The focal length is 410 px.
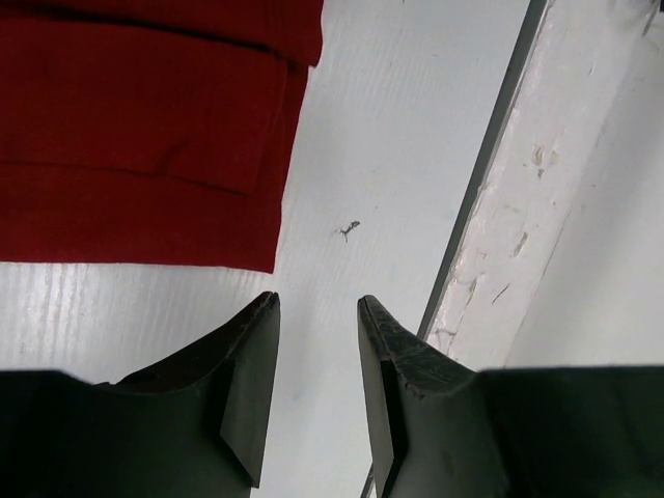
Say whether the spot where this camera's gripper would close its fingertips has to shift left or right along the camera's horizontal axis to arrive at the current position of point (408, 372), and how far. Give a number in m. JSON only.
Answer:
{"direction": "right", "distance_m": 0.020}

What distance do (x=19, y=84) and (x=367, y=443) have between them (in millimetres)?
271

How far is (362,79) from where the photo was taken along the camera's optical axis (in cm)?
19.9

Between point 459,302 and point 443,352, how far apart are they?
0.037m

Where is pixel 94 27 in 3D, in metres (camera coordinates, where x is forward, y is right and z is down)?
(0.138, -0.083, -0.078)

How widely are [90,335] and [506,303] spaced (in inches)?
10.07

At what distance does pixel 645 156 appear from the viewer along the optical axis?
31.5cm

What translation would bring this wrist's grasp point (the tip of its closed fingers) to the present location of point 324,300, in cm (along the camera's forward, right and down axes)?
(8.0, 0.0, 0.9)

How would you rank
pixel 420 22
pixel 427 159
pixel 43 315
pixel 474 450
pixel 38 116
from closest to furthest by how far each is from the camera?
pixel 474 450
pixel 38 116
pixel 43 315
pixel 420 22
pixel 427 159

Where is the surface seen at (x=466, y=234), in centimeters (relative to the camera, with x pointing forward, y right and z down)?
(25.6, 8.3, -1.3)

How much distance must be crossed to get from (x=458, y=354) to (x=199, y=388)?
0.817ft

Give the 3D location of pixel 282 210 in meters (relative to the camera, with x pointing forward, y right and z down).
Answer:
(0.202, -0.026, -0.022)

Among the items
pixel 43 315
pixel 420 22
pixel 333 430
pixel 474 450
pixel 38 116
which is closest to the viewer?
pixel 474 450

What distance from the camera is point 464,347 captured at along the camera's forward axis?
0.285m

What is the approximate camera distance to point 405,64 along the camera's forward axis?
0.675ft

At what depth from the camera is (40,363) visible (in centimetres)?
17.8

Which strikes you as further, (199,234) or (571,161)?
(571,161)

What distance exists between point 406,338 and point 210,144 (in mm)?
117

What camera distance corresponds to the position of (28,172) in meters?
0.149

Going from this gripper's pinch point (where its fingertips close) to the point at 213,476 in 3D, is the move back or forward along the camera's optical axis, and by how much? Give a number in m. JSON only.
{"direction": "back", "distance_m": 0.076}

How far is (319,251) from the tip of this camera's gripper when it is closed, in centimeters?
7.1

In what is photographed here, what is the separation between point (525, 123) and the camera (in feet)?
0.808

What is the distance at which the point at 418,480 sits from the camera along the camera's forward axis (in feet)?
0.204

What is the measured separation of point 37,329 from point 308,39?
168 millimetres

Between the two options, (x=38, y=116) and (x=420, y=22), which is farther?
(x=420, y=22)

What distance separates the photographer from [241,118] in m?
0.163

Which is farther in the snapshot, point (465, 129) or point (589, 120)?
point (589, 120)
